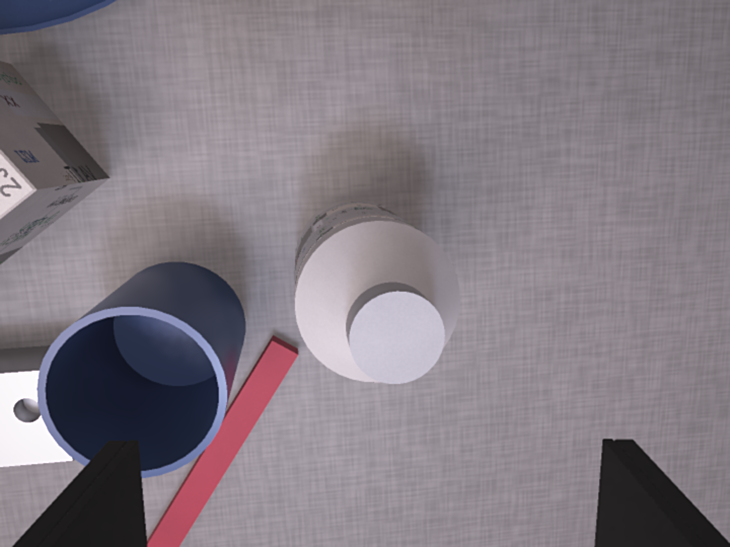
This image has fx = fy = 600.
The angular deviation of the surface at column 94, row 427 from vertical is 0 deg.
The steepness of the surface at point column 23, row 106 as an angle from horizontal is 90 deg.
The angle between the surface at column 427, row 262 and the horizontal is 56 deg.
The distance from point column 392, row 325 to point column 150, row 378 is 18.4 cm.
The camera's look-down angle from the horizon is 76 deg.
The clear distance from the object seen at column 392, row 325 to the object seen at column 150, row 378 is 3.3 cm.
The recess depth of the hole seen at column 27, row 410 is 1.1 cm.
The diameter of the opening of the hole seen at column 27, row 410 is 1.3 cm.
